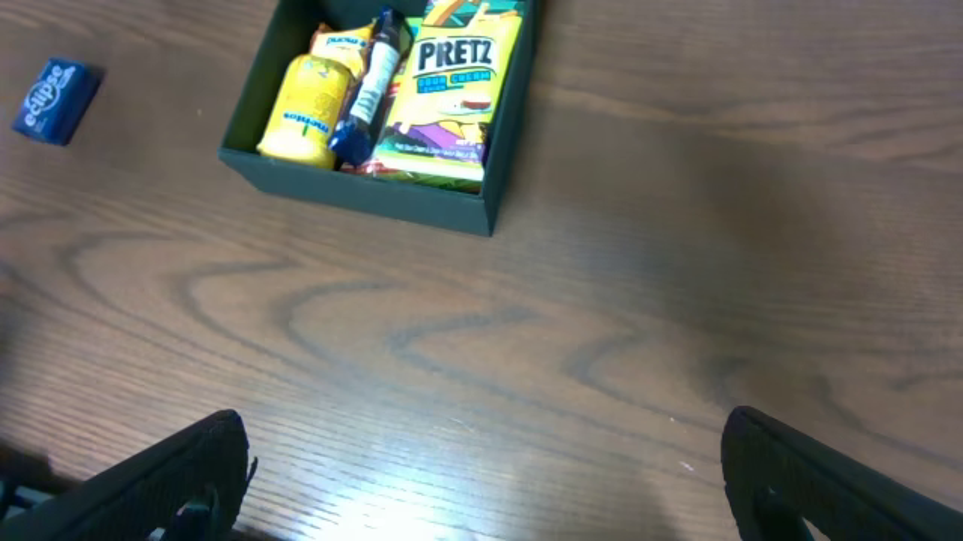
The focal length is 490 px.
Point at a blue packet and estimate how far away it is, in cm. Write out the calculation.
Pixel: (68, 81)
Opposite edges: (37, 138), (77, 62)
Apparent size = √((77 − 37)² + (138 − 62)²) = 86 px
Physical size ≈ 7.9 cm
Distance = focal length × physical size / apparent size = 490 × 7.9 / 86 = 45.0 cm
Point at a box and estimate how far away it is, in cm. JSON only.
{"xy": [446, 209], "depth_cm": 35.3}
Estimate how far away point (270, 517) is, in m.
0.352
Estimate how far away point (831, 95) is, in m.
0.405
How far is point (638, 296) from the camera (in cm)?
37.4
